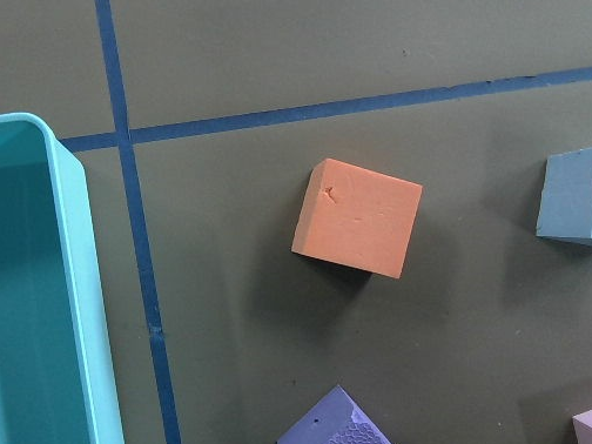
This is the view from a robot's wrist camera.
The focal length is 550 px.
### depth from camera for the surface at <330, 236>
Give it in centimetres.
~33.2 centimetres

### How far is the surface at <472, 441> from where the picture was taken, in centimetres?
~40.4 centimetres

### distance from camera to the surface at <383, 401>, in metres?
~0.395 metres

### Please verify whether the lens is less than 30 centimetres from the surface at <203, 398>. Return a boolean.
False

